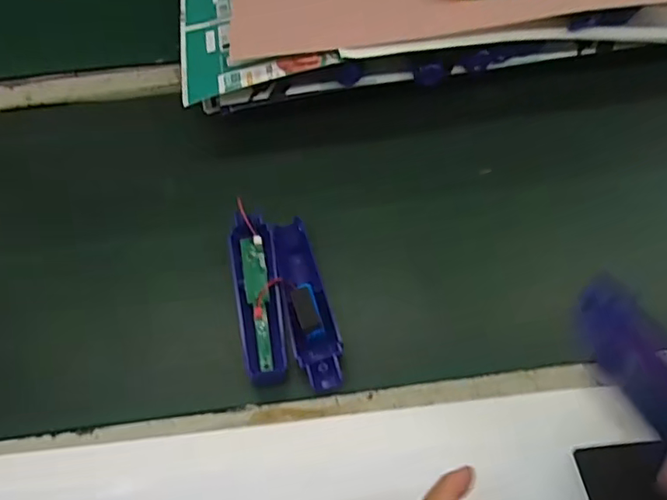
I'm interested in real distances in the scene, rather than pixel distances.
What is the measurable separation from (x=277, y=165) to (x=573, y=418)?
1.199 feet

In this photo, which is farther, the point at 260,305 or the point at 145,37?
the point at 145,37

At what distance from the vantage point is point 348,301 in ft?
1.80

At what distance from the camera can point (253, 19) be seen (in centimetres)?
60.1

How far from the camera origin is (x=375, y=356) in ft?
1.78

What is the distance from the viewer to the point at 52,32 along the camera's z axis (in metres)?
0.98

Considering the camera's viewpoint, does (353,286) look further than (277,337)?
Yes

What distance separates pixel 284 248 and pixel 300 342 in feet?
0.32

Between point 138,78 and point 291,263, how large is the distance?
35.9 cm

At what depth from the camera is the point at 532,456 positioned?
0.40 m

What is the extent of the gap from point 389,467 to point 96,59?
3.046 ft

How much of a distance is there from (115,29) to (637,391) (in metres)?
1.02

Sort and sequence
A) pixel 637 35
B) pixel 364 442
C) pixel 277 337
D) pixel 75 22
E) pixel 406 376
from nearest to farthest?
1. pixel 364 442
2. pixel 277 337
3. pixel 406 376
4. pixel 637 35
5. pixel 75 22

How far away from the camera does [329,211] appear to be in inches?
22.26

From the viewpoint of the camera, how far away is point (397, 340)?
0.55 metres

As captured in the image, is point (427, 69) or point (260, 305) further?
point (427, 69)

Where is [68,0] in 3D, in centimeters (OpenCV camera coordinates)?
(-46.2, -43.7, 98.1)

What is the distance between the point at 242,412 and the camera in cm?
43.3

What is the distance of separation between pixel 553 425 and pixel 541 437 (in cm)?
1.2

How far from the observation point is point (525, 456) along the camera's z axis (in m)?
0.40

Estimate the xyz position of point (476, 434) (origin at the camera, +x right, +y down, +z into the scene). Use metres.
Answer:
(0.105, 0.135, 0.410)

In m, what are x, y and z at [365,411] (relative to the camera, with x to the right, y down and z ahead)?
(0.024, 0.123, 0.425)

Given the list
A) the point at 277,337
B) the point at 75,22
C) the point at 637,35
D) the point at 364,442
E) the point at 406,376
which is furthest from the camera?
the point at 75,22
